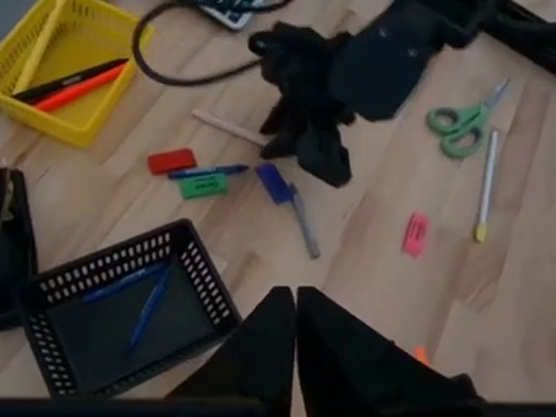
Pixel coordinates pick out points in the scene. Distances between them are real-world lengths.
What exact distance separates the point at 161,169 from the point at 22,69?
16.8cm

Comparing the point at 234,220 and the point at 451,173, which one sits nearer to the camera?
the point at 234,220

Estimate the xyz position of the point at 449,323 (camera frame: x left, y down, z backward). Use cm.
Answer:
(-18.5, 12.5, -50.7)

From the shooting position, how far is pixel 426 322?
500 mm

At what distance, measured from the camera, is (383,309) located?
0.491 metres

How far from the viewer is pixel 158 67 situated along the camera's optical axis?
54.0 centimetres

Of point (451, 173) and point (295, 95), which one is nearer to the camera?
point (295, 95)

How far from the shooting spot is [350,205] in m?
0.534

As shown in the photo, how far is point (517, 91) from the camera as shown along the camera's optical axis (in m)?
0.699

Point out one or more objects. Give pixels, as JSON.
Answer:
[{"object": "black mesh bin", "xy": [129, 308]}]

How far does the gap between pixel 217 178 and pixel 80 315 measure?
0.632 feet

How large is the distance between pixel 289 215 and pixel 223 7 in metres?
0.279

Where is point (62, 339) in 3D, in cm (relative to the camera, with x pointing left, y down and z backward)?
(18.4, 11.2, -38.5)

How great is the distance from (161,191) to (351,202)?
8.35 inches

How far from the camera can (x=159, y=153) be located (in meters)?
0.489

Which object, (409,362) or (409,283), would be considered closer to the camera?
(409,362)

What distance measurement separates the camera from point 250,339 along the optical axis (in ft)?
0.247

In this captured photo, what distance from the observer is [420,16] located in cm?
32.6
